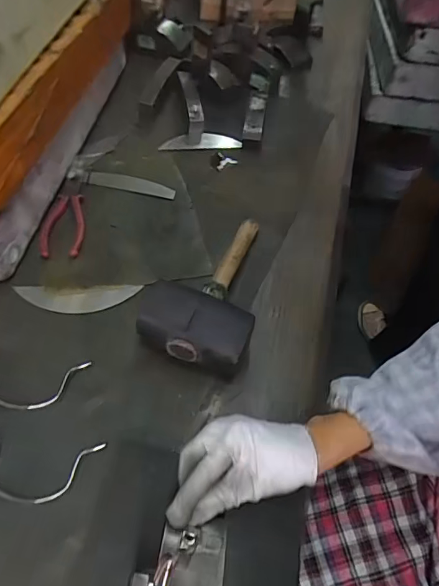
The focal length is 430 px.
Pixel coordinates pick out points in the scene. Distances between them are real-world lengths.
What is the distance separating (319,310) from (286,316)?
4.3cm

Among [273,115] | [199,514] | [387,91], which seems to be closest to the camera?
[199,514]

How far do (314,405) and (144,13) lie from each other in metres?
0.76

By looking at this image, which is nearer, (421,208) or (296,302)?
(296,302)

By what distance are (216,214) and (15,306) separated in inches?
11.21

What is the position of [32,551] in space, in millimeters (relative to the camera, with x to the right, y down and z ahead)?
(-158, 218, 368)

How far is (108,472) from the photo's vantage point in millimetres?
400

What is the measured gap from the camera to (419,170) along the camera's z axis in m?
1.58

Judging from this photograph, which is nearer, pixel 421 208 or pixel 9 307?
pixel 9 307

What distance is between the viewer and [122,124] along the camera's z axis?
0.72 meters

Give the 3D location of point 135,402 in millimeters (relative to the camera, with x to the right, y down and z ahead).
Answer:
(-87, 113, 448)

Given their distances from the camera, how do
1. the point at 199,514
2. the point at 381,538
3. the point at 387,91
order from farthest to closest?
the point at 387,91 → the point at 381,538 → the point at 199,514

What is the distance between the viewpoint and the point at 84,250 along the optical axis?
549 millimetres

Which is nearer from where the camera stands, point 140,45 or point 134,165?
point 134,165

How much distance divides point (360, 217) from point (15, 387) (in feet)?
4.11

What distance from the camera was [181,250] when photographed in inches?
22.48

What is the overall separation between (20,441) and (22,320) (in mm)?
140

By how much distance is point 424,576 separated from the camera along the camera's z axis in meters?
0.40

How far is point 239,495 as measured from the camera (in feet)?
1.19

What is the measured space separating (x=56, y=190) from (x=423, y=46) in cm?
91.9

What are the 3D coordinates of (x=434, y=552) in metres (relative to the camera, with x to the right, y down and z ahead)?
(0.197, 0.238, 0.406)

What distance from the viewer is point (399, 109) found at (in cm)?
110.6

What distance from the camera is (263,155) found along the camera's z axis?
2.281 feet
